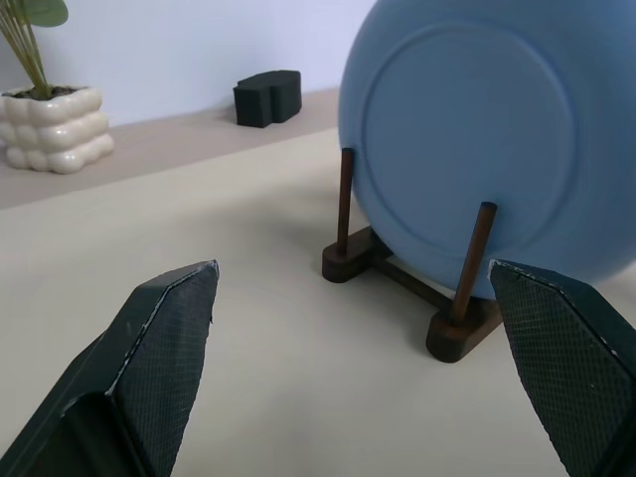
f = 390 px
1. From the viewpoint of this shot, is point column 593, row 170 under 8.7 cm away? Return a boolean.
False
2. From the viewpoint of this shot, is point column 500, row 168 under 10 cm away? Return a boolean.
False
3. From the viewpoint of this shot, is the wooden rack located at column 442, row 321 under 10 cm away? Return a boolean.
False
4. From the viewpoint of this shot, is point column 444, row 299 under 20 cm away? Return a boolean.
False
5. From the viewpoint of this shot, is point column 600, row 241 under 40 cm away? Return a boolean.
True
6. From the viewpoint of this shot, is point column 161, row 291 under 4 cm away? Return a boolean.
False
